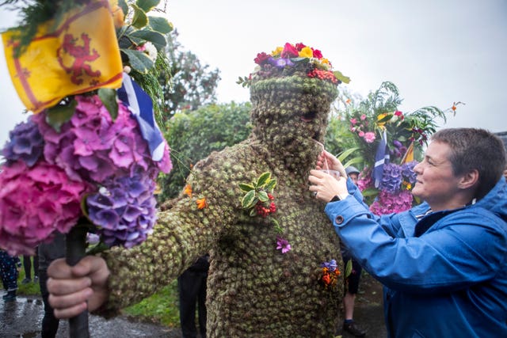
In actual size, the bigger of the floral crown and the floral arrangement on pole at <390, 146> is the floral arrangement on pole.
For the purple hydrangea bloom at <124, 209>, the width is 13.6 centimeters.
Looking at the floral crown and the saltire flag at <142, 115>, the camera sits closer to the saltire flag.
Seen from the camera, of the purple hydrangea bloom at <124, 209> and the floral arrangement on pole at <390, 146> the further one is the floral arrangement on pole.
